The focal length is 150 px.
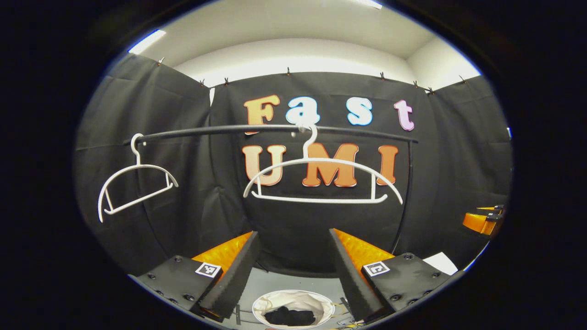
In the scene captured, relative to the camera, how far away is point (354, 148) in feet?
3.017

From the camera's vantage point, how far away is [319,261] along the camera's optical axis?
101.4 centimetres

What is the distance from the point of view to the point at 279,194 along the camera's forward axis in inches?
40.48

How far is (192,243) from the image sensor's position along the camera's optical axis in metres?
0.740

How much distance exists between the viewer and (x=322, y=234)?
1003 mm

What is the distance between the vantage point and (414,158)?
0.861 m

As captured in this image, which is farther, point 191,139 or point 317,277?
point 317,277

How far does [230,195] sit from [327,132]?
106.1cm

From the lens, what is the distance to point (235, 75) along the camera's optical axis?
3.471 ft

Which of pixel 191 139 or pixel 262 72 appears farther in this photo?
pixel 262 72

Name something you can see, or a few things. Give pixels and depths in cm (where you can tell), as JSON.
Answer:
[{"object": "white laundry hamper", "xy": [317, 300]}, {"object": "rail", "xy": [271, 127], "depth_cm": 29.4}]

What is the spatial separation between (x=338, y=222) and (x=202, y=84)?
176.6cm

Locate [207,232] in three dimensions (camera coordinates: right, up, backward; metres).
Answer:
(-0.673, -0.569, -0.899)

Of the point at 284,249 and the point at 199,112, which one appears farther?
the point at 284,249

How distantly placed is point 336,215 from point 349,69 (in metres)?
1.379

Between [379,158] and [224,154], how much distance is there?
46.12 inches

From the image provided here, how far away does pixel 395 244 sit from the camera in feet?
1.350

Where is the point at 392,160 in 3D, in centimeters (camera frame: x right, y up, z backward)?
(71.4, 6.6, -88.8)
